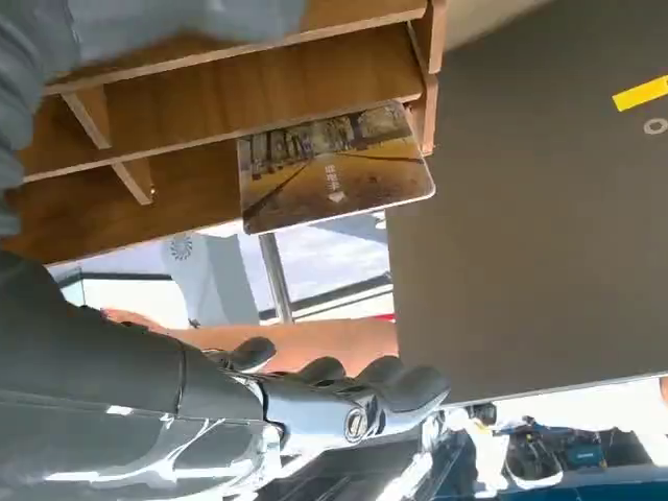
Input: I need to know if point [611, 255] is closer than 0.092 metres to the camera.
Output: no
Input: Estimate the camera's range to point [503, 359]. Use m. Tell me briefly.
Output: About 0.222 metres from the camera.
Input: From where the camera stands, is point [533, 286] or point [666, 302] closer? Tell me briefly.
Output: The closer one is point [666, 302].
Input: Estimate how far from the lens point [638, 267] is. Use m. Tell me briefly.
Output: 0.208 metres from the camera.
